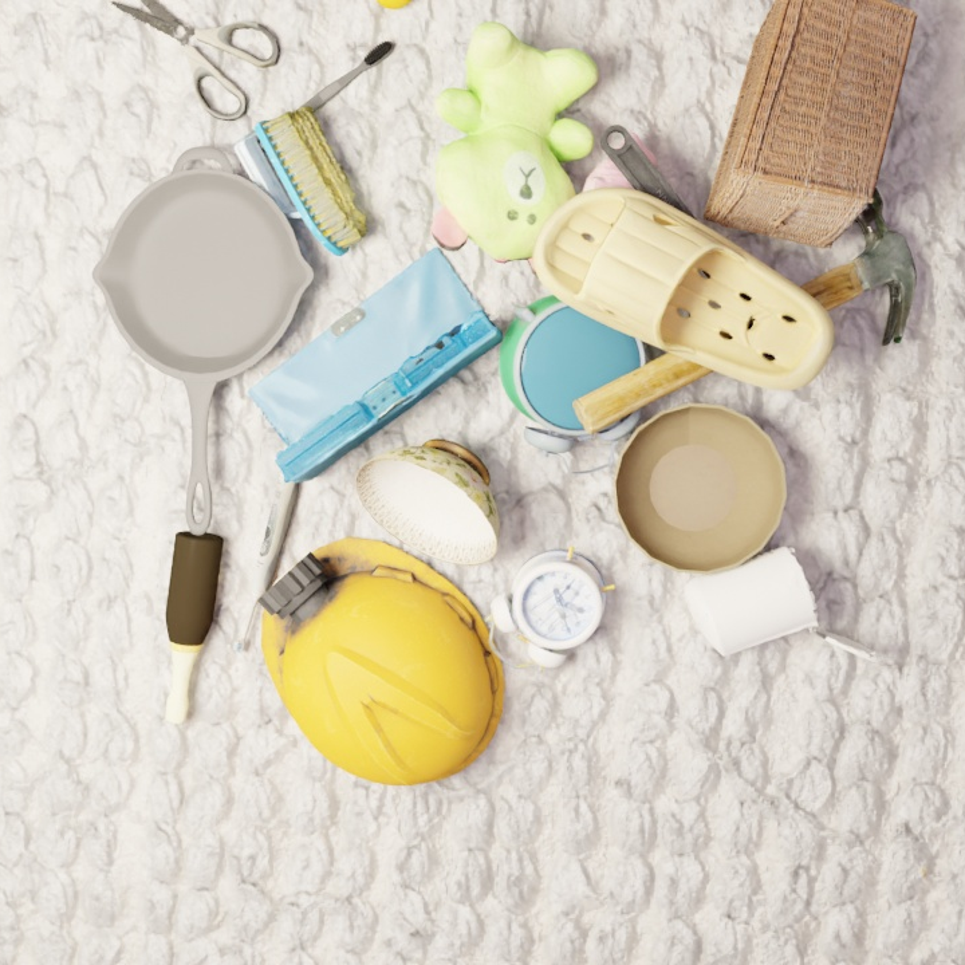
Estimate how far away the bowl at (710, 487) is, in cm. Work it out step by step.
Opposite edges: (614, 487), (786, 487)
Actual size across the line of sight ≈ 15.6 cm
Apparent size = 786 - 614 = 172 px
Focal length ≈ 1230 px
Depth = focal length × actual size / apparent size = 1230 × 15.6 / 172 = 111.6 cm
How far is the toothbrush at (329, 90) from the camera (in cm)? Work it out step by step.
Opposite edges: (284, 121), (392, 41)
Actual size across the line of sight ≈ 12.3 cm
Apparent size = √((392 - 284)² + (121 - 41)²) = 134 px
Depth = focal length × actual size / apparent size = 1230 × 12.3 / 134 = 112.9 cm
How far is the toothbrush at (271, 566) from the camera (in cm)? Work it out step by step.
Opposite edges: (290, 482), (243, 651)
Actual size across the line of sight ≈ 16.7 cm
Apparent size = √((290 - 243)² + (651 - 482)²) = 175 px
Depth = focal length × actual size / apparent size = 1230 × 16.7 / 175 = 117.4 cm
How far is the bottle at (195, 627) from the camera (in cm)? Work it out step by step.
Opposite edges: (200, 534), (177, 723)
Actual size across the line of sight ≈ 18.2 cm
Apparent size = √((200 - 177)² + (723 - 534)²) = 190 px
Depth = focal length × actual size / apparent size = 1230 × 18.2 / 190 = 117.8 cm
